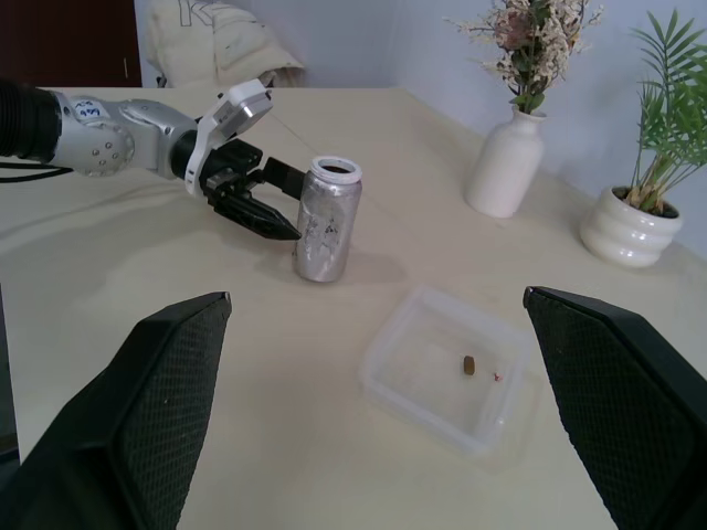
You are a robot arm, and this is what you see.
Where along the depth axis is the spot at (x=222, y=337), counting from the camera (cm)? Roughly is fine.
10 cm from the camera.
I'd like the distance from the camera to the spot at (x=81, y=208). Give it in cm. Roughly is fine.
Approximately 44 cm.
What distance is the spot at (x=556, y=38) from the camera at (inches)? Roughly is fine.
Close to 17 in.
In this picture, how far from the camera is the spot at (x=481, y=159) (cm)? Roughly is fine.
59 cm from the camera.
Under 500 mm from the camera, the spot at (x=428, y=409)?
Yes
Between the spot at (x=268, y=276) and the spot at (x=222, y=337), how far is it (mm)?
About 320 mm, straight-line.
